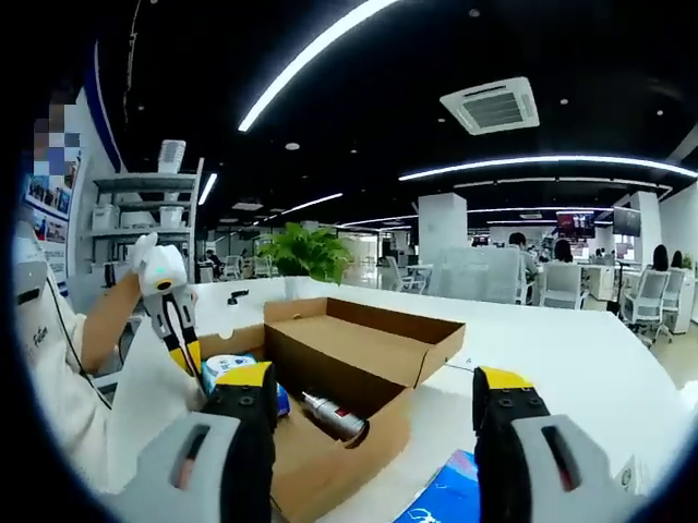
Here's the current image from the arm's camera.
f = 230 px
In terms of distance to the camera, between the spot at pixel (x=285, y=314) and the spot at pixel (x=393, y=347) the larger belongs to the spot at pixel (x=285, y=314).
In terms of distance to the camera, between the spot at pixel (x=423, y=215) and the spot at pixel (x=430, y=299) the larger belongs to the spot at pixel (x=423, y=215).
In terms of distance to the camera, between the spot at pixel (x=225, y=116) and the spot at pixel (x=440, y=453) the larger belongs to the spot at pixel (x=225, y=116).
